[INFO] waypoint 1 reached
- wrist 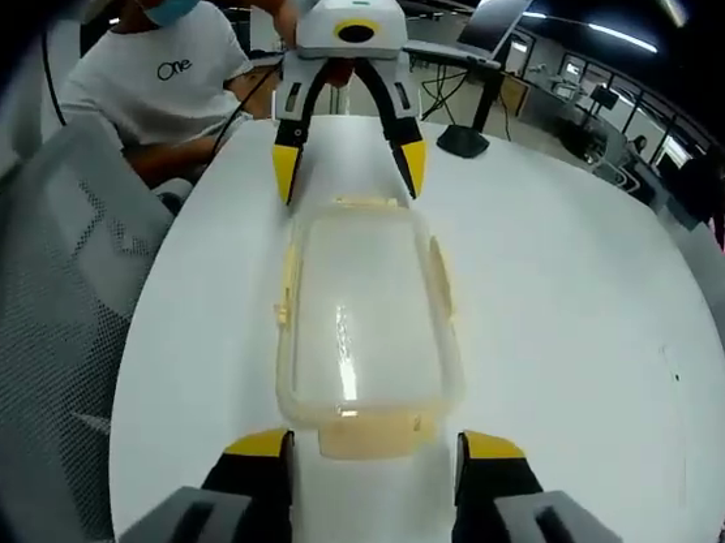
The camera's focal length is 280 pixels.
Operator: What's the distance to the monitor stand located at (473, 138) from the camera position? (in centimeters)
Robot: 35.7cm
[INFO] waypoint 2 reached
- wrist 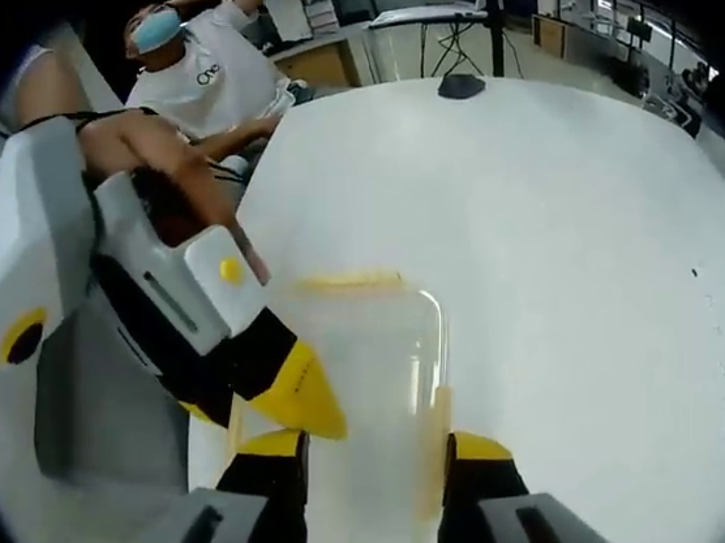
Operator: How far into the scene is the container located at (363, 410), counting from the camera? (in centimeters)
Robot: 18.2cm
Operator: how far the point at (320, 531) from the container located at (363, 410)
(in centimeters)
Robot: 11.0cm
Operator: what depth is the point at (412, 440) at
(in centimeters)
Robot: 16.2cm
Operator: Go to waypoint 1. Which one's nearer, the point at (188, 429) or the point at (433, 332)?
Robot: the point at (188, 429)
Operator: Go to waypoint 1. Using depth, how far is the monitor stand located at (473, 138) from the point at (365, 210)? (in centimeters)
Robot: 24.2cm
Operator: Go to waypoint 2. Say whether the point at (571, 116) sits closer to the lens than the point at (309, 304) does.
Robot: no
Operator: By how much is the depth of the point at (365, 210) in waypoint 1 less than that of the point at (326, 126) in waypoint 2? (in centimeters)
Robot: 15.4cm
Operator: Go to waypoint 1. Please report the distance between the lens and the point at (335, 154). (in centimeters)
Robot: 32.0cm
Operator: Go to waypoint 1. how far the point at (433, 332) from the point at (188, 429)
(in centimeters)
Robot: 17.3cm
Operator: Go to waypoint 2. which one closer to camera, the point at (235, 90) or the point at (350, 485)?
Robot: the point at (350, 485)
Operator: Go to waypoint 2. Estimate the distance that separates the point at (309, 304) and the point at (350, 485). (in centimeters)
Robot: 15.5cm
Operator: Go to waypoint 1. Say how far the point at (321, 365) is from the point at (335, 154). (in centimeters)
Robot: 26.0cm
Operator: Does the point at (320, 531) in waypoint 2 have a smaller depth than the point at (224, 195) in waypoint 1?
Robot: yes
